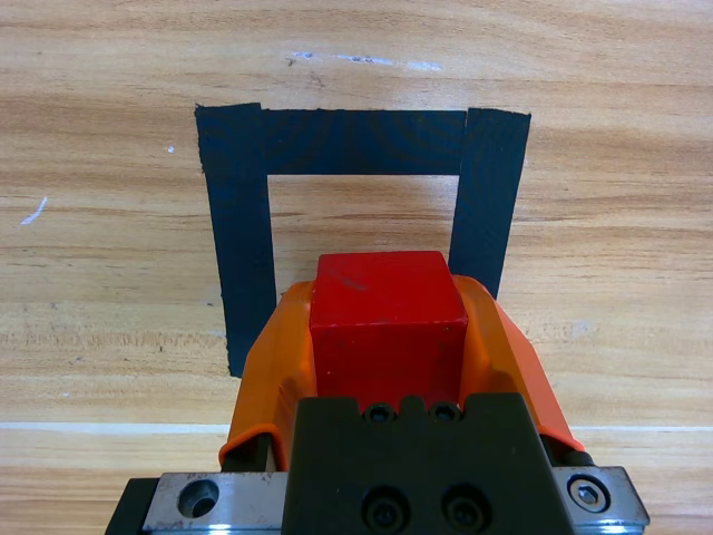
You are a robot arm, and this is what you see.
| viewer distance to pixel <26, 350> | 0.171m |
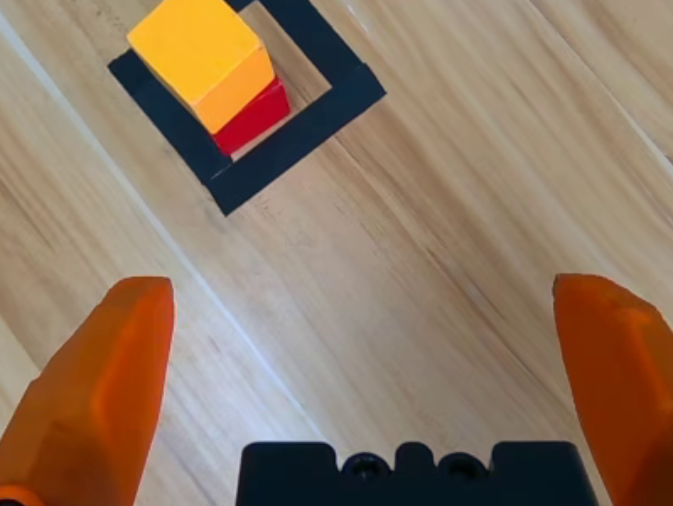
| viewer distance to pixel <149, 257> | 0.330m |
